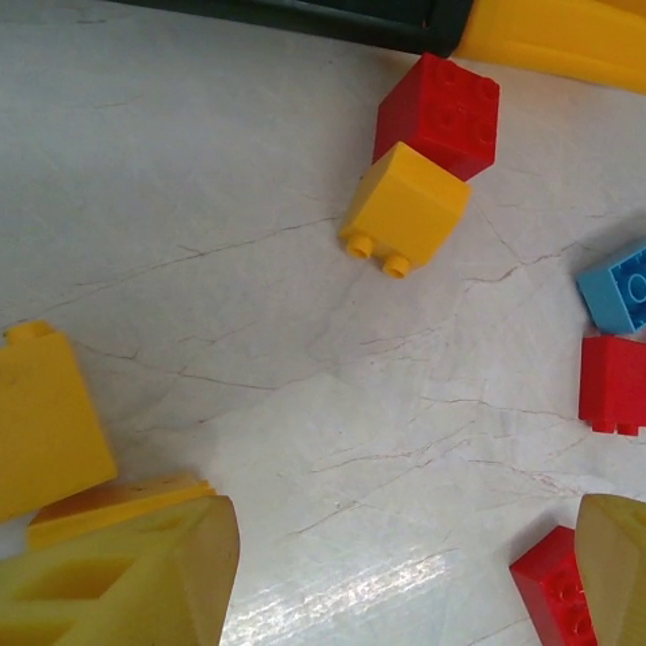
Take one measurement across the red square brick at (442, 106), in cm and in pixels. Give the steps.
Actual span ≈ 3.4 cm
Endpoints: (431, 160), (452, 61)
Span in the image = √((452 - 431)² + (160 - 61)²) = 101 px
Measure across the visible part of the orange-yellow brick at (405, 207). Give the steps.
Actual span ≈ 4.0 cm
Endpoints: (374, 257), (434, 163)
Span in the image = √((434 - 374)² + (257 - 163)²) = 112 px
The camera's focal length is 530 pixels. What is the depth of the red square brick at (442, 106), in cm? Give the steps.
Distance from the camera = focal length · actual span / span in the image = 530 · 3.4 / 101 = 17.8 cm
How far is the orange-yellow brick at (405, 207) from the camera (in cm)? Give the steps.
Distance from the camera = focal length · actual span / span in the image = 530 · 4.0 / 112 = 18.9 cm
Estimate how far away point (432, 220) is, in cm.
18.4
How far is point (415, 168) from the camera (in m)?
0.18
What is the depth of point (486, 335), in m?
0.22
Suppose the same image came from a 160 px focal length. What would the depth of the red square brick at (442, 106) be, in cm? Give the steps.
Distance from the camera = focal length · actual span / span in the image = 160 · 3.4 / 101 = 5.4 cm
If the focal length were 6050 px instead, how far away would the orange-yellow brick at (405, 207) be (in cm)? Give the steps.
Distance from the camera = focal length · actual span / span in the image = 6050 · 4.0 / 112 = 216.1 cm
